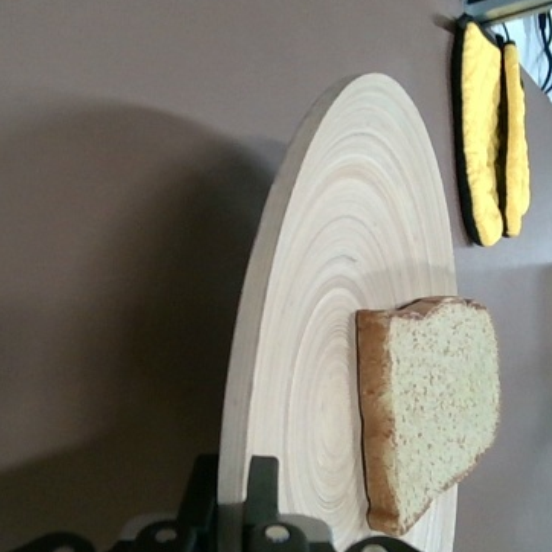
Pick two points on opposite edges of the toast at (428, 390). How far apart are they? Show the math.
True size ≈ 10.6 cm
Edge pixels: (422, 298), (436, 497)
Size in the image = √((436 - 422)² + (497 - 298)²) = 199 px
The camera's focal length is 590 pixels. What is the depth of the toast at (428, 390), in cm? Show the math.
Depth = focal length · true size / size in the image = 590 · 10.6 / 199 = 31.4 cm
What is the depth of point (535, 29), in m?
0.992
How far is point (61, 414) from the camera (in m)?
0.215
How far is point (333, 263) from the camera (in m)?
0.245
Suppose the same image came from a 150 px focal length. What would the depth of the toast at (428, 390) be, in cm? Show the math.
Depth = focal length · true size / size in the image = 150 · 10.6 / 199 = 8.0 cm
